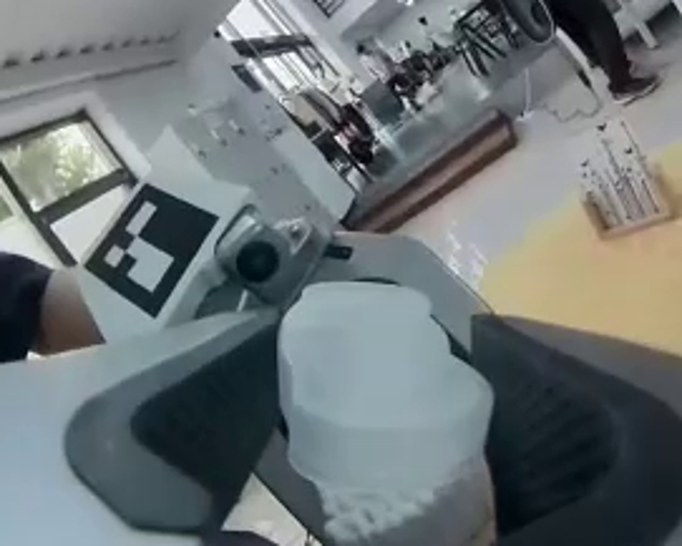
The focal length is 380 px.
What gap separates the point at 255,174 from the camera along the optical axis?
10.103ft

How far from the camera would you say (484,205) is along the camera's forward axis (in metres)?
2.42

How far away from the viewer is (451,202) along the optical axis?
2854mm

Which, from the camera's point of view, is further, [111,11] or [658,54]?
[111,11]

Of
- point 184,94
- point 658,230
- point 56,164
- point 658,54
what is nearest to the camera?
point 658,230

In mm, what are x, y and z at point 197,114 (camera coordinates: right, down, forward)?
(-1228, -1244, 2892)

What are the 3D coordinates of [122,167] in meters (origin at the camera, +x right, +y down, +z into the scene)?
(-1.956, -0.812, 3.082)

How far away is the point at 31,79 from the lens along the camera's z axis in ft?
7.15

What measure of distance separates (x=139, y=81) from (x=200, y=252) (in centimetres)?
383.0

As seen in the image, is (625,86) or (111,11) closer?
(625,86)

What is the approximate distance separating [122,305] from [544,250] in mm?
526

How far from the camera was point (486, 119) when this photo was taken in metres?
2.99

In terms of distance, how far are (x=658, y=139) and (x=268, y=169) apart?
286.7cm

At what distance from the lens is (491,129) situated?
2866 mm

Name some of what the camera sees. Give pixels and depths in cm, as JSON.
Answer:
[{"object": "rack", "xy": [625, 184], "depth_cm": 37.2}]

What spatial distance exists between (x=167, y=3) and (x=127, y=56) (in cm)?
62.6

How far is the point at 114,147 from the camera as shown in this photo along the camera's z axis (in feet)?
9.79

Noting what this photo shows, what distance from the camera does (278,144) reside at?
138.31 inches
